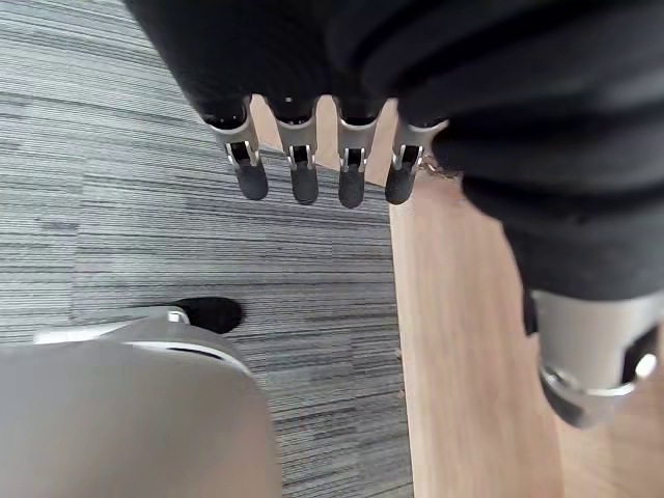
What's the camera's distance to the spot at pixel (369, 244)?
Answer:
around 27.7 inches
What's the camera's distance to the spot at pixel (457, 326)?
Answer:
around 26.3 inches
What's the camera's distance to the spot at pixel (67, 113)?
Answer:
around 20.6 inches
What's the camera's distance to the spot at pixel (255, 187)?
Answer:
around 6.1 inches
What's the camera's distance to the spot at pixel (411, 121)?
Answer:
around 2.5 inches
